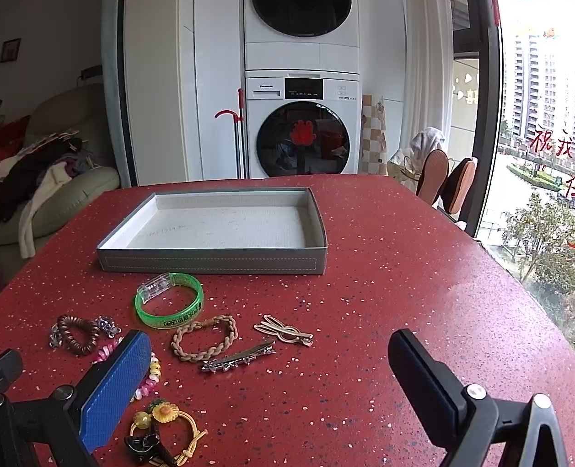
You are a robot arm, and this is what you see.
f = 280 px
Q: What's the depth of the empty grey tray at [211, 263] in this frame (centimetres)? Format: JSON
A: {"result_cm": 31}
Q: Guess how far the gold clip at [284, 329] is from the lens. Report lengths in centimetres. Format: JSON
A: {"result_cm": 24}
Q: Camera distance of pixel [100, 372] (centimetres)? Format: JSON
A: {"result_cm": 7}
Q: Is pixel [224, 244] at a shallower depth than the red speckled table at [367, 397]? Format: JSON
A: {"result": false}
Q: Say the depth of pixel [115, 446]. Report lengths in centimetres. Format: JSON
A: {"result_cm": 13}
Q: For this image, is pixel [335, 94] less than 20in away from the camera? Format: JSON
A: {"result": false}
